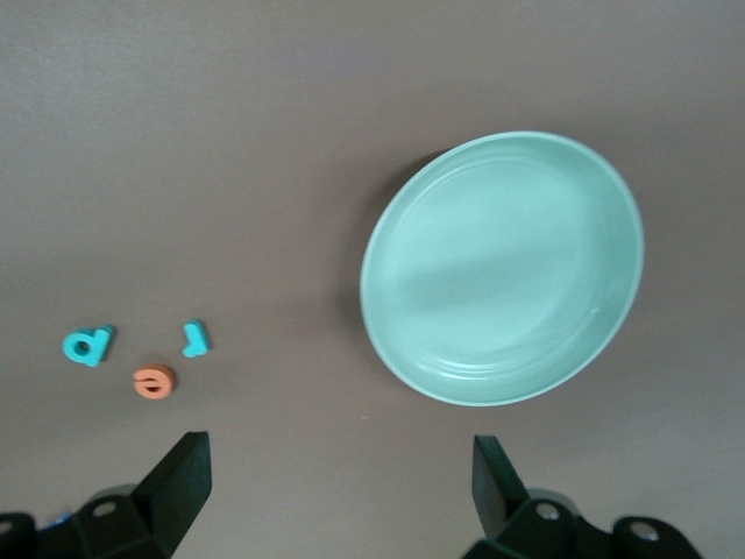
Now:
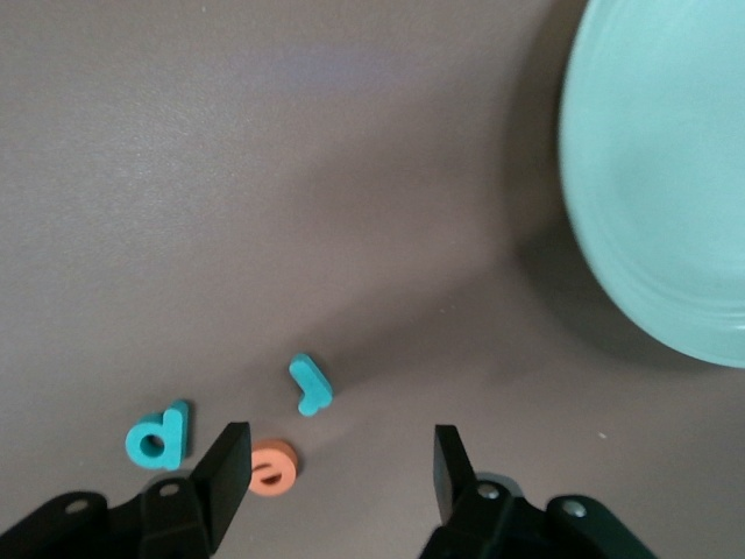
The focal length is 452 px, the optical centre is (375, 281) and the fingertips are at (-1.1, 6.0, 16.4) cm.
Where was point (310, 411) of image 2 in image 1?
[190, 355]
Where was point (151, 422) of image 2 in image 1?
[85, 334]
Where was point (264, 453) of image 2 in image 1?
[153, 372]
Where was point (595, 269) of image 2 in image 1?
[367, 330]
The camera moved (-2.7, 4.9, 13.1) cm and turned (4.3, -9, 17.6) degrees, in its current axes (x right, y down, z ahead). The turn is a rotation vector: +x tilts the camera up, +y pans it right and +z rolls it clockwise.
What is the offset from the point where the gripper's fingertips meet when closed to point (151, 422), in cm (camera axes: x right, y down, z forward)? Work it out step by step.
In image 1: (85, 334)
Lens distortion: small
Without the rotation = (85, 334) rotated by (-4.3, 9, -17.6) degrees = (204, 433)
Disparity in x = 204 − 151 = 53 px
Pixels from centre = 204 − 375 = -171 px
Depth = (focal length × move right − pixels from centre × move ahead) ÷ disparity = (452 × (-2.7) − (-171) × 13.1) ÷ 53 = (-1220.4 − (-2240.1)) ÷ 53 = 1019.7 ÷ 53 = 19.2 cm
Right of the camera = (x − centre x) × depth ÷ focal length = (151 − 375) × 19.2 ÷ 452 = -9.5 cm
Down from the camera = (y − centre y) × depth ÷ focal length = (422 − 281) × 19.2 ÷ 452 = 6.0 cm
From the fingertips = (right, down, depth) − fingertips = (-9.5, 6.0, 19.2) − (-1.1, 6.0, 16.4) = (-8.4, 0.0, 2.8) cm
Between the fingers? no
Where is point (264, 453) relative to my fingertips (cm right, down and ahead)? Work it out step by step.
In image 1: (153, 372)
Lens distortion: small
Without the rotation = (153, 372) rotated by (-4.3, 9, -17.6) degrees = (271, 452)
Disparity in x = 271 − 264 = 7 px, too small to triangulate
Depth ≈ 20.6 cm
Right of the camera = (x − centre x) × depth ÷ focal length = (264 − 375) × 20.6 ÷ 452 = -5.1 cm
Down from the camera = (y − centre y) × depth ÷ focal length = (453 − 281) × 20.6 ÷ 452 = 7.8 cm
From the fingertips = (right, down, depth) − fingertips = (-5.1, 7.8, 20.6) − (-1.1, 6.0, 16.4) = (-4.0, 1.8, 4.2) cm
Between the fingers? no
